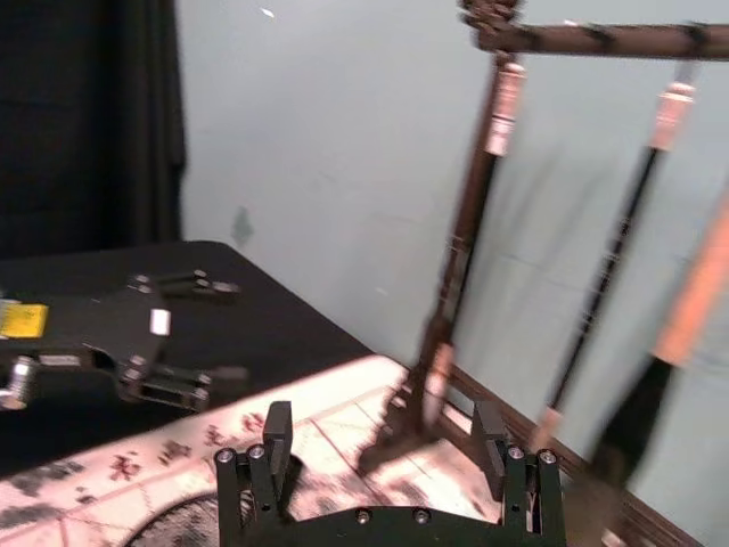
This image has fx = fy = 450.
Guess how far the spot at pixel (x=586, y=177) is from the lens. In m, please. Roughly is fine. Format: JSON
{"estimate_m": 0.34}
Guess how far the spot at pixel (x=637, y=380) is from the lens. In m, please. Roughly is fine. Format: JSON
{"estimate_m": 0.21}
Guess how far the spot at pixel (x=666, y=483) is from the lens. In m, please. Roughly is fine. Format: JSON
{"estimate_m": 0.32}
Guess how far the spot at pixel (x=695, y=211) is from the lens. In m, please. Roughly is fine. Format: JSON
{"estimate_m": 0.29}
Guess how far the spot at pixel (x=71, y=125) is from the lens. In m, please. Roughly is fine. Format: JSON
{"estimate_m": 0.76}
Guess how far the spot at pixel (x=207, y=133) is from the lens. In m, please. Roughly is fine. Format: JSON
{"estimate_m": 0.79}
